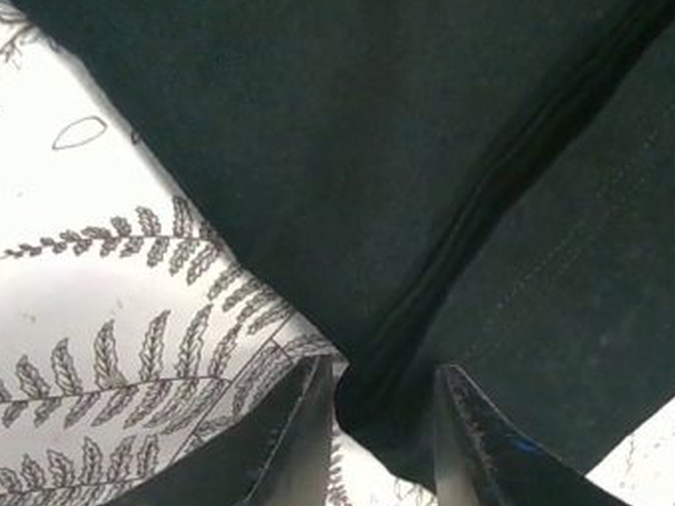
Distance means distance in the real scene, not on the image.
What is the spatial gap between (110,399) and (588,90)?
0.113 meters

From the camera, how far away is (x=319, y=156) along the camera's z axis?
0.454ft

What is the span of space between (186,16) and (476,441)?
75mm

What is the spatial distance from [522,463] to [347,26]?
0.076 metres

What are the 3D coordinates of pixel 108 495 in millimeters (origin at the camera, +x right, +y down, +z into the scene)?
(-45, 47, 153)

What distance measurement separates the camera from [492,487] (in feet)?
0.276

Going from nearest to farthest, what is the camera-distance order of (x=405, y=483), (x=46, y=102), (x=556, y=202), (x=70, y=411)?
(x=46, y=102)
(x=70, y=411)
(x=556, y=202)
(x=405, y=483)

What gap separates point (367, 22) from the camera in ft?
0.430

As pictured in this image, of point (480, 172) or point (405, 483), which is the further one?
point (405, 483)

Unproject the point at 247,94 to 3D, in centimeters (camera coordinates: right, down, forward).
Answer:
(-1.4, -2.5, 12.8)

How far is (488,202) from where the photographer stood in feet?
0.528

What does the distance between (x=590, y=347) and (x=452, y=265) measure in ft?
0.145

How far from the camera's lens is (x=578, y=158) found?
16.1 centimetres

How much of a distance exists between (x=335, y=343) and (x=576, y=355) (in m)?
0.059

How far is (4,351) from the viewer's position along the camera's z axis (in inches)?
5.23

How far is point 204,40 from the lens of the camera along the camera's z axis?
0.400 ft

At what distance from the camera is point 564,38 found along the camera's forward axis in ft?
0.498

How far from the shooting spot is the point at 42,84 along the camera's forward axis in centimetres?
11.9

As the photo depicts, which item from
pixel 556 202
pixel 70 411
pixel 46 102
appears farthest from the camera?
pixel 556 202

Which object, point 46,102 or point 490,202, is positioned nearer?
point 46,102

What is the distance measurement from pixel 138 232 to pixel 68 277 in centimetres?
1.4

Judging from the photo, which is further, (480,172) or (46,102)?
(480,172)

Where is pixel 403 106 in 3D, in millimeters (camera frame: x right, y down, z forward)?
(12, -26, 141)
